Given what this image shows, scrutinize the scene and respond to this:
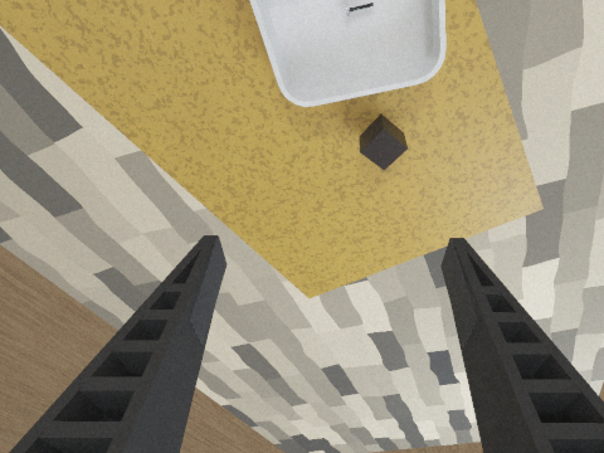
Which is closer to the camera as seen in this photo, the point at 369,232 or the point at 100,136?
the point at 100,136

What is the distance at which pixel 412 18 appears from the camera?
337mm

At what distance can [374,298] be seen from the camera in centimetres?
64.2

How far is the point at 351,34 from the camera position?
1.157 ft

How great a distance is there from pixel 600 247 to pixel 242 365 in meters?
0.73

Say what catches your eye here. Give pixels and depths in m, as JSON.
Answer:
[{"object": "tray", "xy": [350, 45], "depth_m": 0.360}, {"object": "block", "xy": [383, 142], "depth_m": 0.390}, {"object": "bolt", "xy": [356, 8], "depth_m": 0.332}]

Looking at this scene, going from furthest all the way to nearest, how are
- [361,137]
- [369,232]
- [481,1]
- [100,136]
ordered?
[369,232]
[100,136]
[361,137]
[481,1]

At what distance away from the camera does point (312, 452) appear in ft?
4.10

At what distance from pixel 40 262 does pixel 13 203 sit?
0.13 metres

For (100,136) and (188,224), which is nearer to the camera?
(100,136)

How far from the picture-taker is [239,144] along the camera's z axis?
453 millimetres

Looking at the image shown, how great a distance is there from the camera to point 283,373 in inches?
33.85

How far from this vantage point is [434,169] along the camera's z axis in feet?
1.47

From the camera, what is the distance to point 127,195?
52.7 centimetres

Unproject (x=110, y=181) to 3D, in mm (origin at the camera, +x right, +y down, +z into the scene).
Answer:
(-251, -59, 513)

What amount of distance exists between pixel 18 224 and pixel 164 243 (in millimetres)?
207

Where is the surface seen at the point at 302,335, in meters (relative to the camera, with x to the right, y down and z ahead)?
(0.004, 0.220, 0.742)

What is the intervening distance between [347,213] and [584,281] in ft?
1.40
